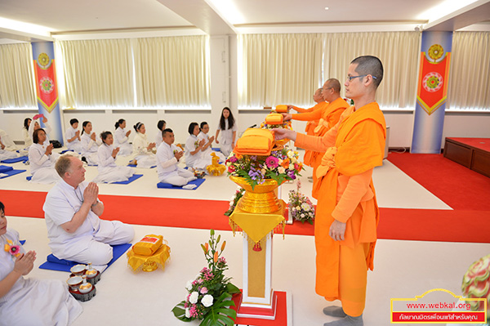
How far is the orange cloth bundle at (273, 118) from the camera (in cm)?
255.5
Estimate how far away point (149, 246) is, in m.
3.170
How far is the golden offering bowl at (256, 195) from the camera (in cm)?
228.3
